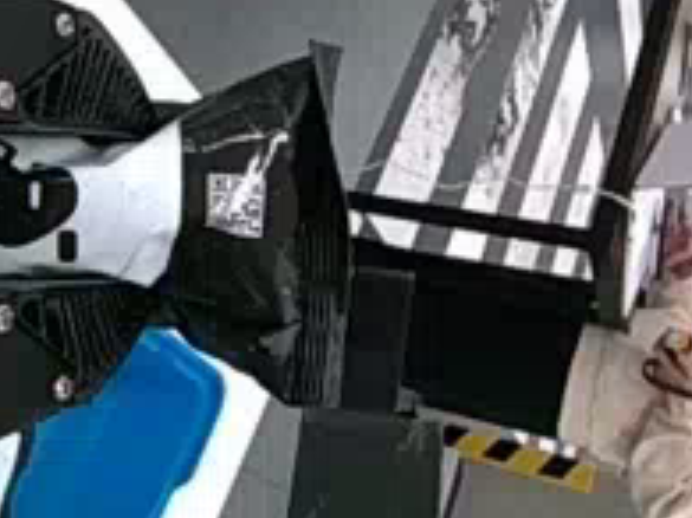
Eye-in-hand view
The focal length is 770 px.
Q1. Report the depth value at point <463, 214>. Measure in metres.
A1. 1.39 m

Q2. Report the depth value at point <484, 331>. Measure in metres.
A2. 1.78 m

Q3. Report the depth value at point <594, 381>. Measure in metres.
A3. 1.52 m

